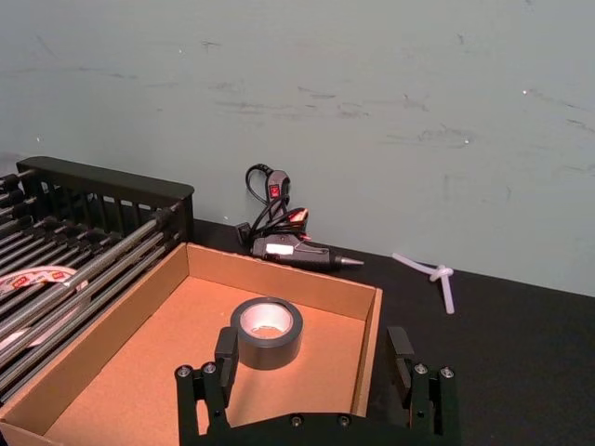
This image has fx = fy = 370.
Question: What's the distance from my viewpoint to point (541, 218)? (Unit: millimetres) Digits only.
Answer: 372

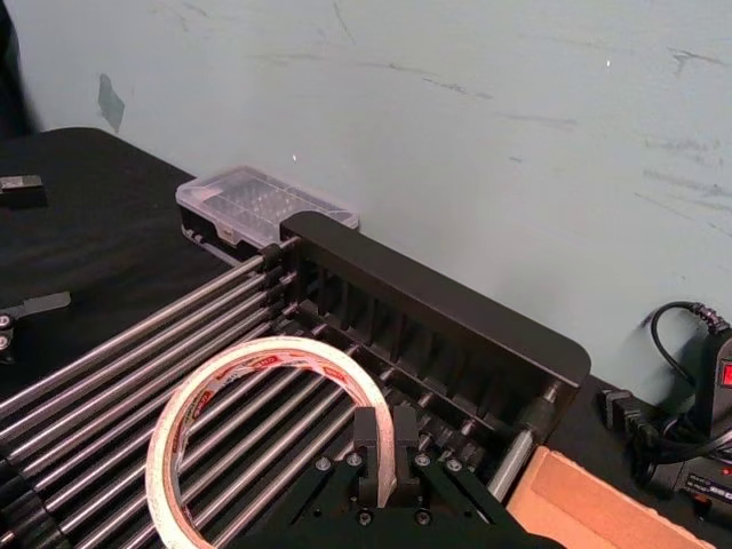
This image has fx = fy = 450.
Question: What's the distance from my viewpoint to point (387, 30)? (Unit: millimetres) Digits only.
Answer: 313

